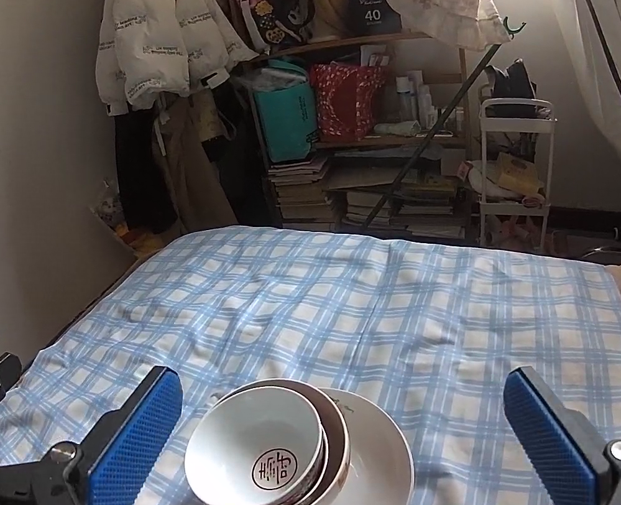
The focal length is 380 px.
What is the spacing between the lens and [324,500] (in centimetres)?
23.0

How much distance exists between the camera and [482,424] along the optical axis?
313 mm

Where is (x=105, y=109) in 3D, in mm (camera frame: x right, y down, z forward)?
(-808, -552, 1269)

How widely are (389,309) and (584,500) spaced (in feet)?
1.430

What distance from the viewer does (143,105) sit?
0.976 metres

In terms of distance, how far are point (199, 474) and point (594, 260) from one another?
1236mm

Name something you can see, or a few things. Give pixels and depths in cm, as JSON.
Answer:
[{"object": "blue checked cloth", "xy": [407, 319], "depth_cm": 44.7}, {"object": "white cart", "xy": [516, 170], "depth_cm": 89.9}, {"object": "cluttered bookshelf", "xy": [363, 145], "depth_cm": 119.5}, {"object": "hanging white jacket", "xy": [158, 27], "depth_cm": 85.5}]

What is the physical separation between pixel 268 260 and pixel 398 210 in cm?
74.4

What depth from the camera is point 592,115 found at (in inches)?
28.70

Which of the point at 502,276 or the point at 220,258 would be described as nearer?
the point at 502,276

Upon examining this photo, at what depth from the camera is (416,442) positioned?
31.1 centimetres

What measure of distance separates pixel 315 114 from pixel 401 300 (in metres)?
0.847

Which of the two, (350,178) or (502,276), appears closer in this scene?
(502,276)

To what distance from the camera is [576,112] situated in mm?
1030

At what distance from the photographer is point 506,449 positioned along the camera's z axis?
28.0 cm

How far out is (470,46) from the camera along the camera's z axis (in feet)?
2.818

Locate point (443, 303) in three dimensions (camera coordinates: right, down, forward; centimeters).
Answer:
(16.7, 6.4, 46.0)

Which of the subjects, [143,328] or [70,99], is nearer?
[143,328]
